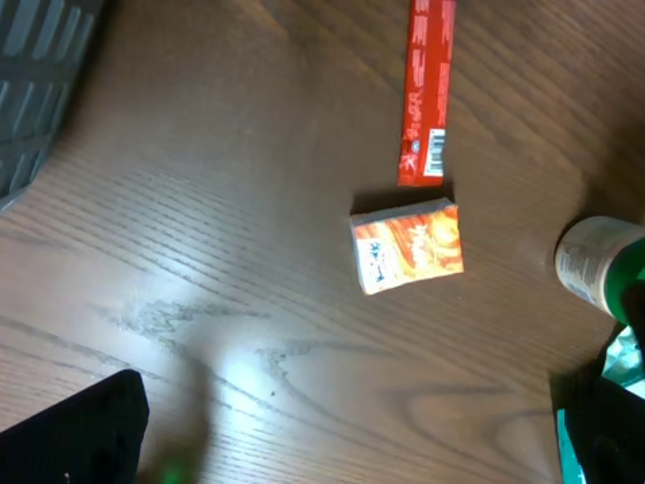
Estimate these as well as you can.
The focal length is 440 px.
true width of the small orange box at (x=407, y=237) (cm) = 5
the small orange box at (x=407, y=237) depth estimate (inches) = 12
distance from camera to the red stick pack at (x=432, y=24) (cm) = 28
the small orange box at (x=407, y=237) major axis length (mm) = 72
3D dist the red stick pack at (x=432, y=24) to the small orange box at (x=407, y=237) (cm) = 14
